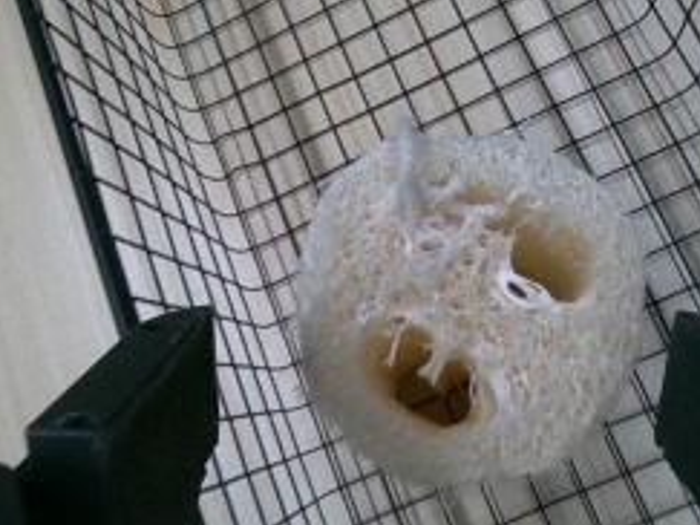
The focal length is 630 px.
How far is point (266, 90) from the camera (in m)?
0.21
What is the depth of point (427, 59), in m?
0.20
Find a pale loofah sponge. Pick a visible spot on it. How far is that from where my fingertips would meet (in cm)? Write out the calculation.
Where the fingertips would meet: at (425, 333), depth ≈ 11.2 cm
Pale loofah sponge: at (473, 287), depth ≈ 10.6 cm
Forward = object depth − fingertip depth = 10.6 − 11.2 = -0.6 cm
Right of the fingertips ≈ 0.8 cm
Down from the fingertips ≈ -0.8 cm
Distance = √(forward² + right² + down²) = √((-0.6)² + 0.8² + (-0.8)²) = 1.3 cm
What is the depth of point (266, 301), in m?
0.20
